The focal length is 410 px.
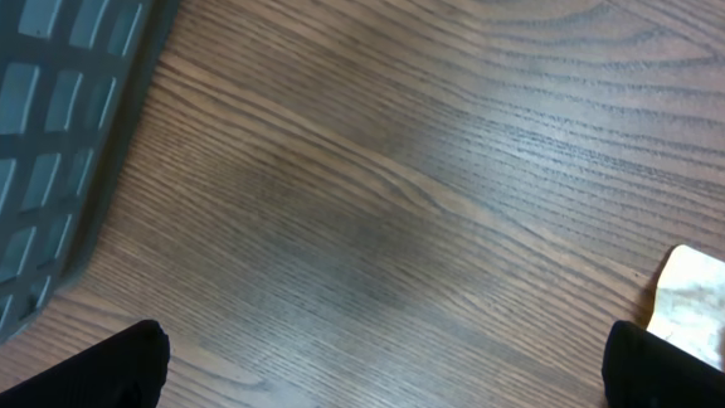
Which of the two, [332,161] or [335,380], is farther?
[335,380]

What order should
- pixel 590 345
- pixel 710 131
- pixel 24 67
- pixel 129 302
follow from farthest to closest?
pixel 129 302 > pixel 590 345 > pixel 710 131 > pixel 24 67

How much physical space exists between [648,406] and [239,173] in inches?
8.66

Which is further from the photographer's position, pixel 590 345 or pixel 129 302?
pixel 129 302

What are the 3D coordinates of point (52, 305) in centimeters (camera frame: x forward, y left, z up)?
(27.5, 20.3, -6.6)

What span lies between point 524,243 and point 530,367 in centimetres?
7.6

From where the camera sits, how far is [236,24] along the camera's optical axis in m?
0.232

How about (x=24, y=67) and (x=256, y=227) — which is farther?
(x=256, y=227)

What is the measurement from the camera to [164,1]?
21.8cm

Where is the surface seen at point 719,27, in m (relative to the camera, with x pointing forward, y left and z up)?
(0.200, -0.185, 0.092)

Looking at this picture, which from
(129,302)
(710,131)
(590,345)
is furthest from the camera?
(129,302)

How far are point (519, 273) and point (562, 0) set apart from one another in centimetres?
15.0

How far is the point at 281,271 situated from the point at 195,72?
0.127 meters

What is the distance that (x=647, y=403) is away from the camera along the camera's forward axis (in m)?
0.073

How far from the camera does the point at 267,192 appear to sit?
0.245 m

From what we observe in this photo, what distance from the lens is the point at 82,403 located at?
0.231ft

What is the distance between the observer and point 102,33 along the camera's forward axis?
0.174 metres

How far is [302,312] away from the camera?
0.832 feet

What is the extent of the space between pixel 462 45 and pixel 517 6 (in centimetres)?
3.5

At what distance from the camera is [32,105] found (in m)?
0.156

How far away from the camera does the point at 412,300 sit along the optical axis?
24.4cm

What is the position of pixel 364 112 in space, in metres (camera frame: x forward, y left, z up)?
(0.230, -0.001, 0.051)

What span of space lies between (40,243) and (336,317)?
0.156 meters
